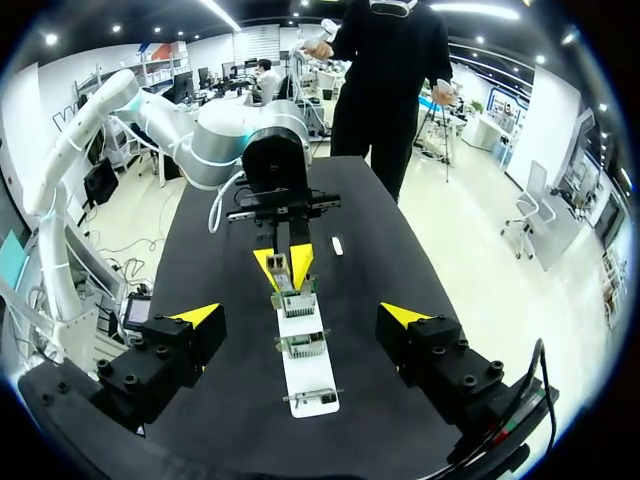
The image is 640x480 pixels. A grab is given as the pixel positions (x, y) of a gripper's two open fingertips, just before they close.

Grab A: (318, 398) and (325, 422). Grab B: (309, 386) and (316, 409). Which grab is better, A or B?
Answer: B

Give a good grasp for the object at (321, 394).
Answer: [[306, 385], [310, 408]]

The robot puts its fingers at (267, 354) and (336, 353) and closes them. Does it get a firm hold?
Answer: No

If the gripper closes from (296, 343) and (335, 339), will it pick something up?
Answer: No

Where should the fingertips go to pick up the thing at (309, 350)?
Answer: [[268, 338], [335, 341]]

